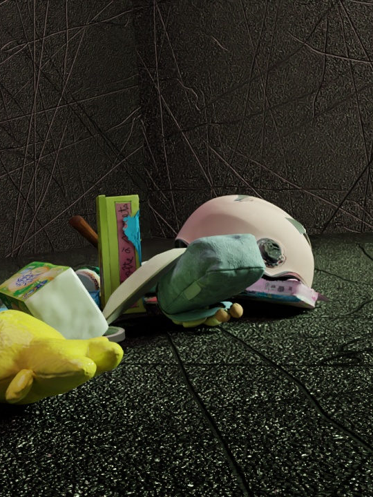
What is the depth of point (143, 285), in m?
1.002
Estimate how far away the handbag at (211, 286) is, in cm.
94.9
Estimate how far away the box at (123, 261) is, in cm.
119.1
